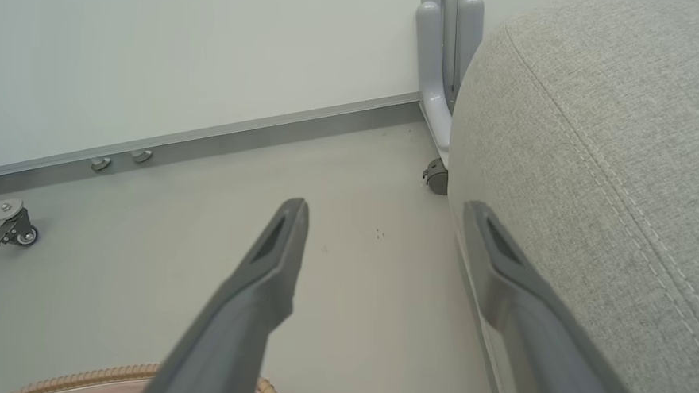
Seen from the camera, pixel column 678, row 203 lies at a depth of 0.157 meters.
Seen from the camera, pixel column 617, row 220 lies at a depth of 0.171 meters.
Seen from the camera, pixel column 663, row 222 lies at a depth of 0.157 meters.
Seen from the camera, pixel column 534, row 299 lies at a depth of 0.077 meters.
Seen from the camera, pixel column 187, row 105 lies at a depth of 0.655 meters.
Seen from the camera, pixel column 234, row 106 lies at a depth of 0.665 meters.
